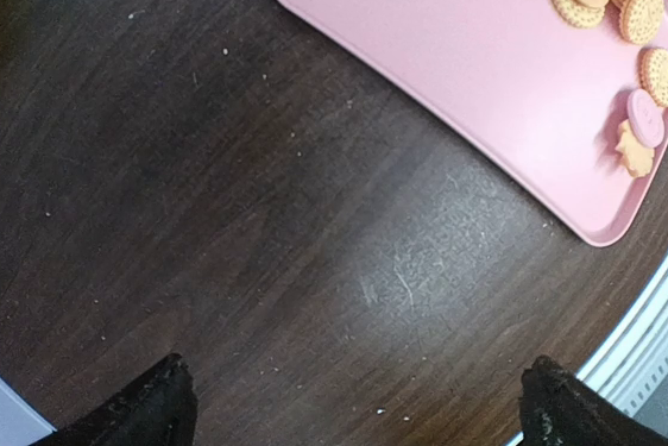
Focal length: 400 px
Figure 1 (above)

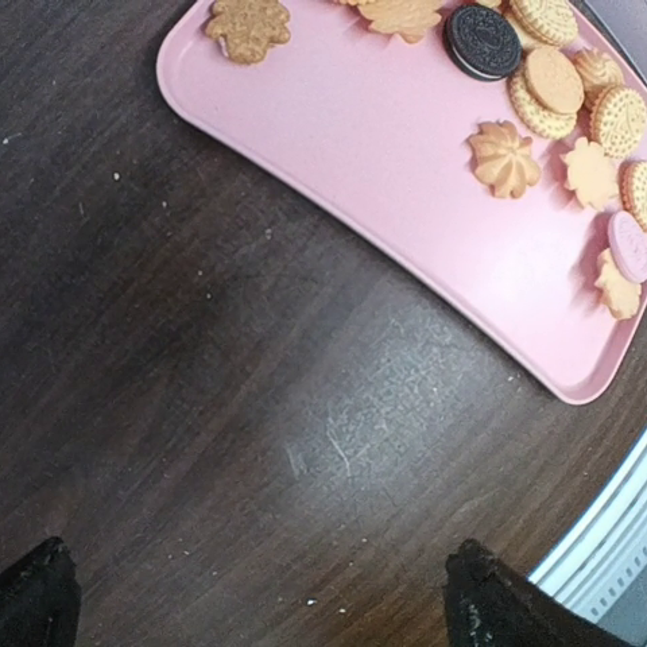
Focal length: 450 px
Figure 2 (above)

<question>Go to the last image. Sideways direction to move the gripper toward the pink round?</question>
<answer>right</answer>
